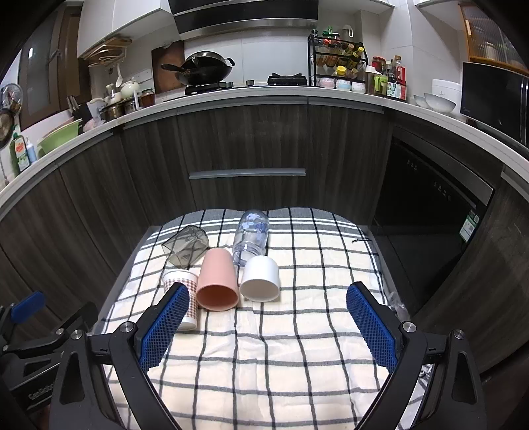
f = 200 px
The pink cup at x=217, y=291 has a depth from the camera of thirty-five centimetres.
To grasp the white cup at x=260, y=285, the gripper must open about six centimetres.
